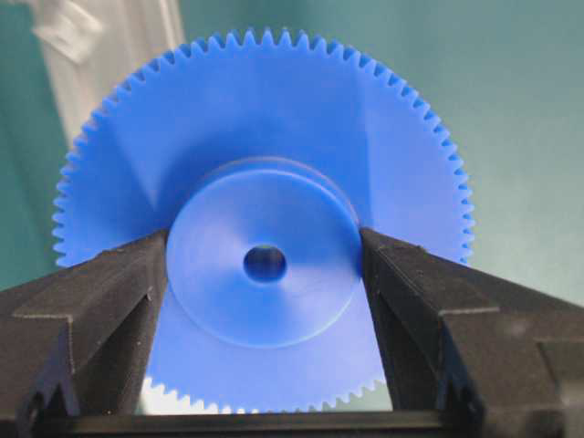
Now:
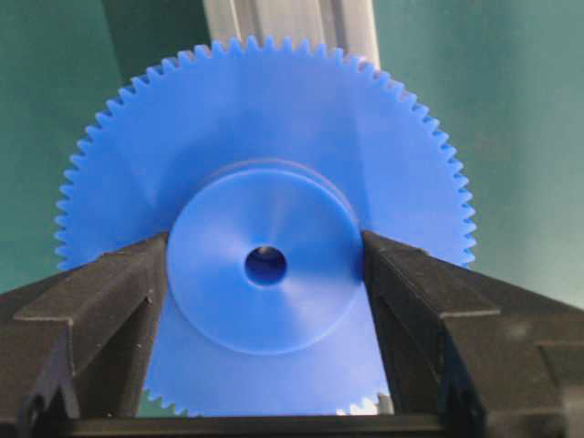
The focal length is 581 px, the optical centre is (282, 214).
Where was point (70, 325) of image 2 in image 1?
on the gripper
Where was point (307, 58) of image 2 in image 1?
moved
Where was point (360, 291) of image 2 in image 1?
moved
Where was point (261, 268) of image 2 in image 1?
moved
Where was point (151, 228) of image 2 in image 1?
moved
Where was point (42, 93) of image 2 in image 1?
out of view
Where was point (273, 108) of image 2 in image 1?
out of view
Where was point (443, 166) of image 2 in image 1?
moved
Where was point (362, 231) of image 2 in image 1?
moved
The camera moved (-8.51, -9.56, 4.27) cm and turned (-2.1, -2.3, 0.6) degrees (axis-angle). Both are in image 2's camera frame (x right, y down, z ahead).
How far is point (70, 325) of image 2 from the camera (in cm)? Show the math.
Same point in image 1: it moves with the camera, so can't triangulate
Estimated depth ≈ 9.8 cm
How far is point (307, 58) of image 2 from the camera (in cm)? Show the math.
Same point in image 1: it moved, so can't triangulate
Estimated depth ≈ 15.1 cm
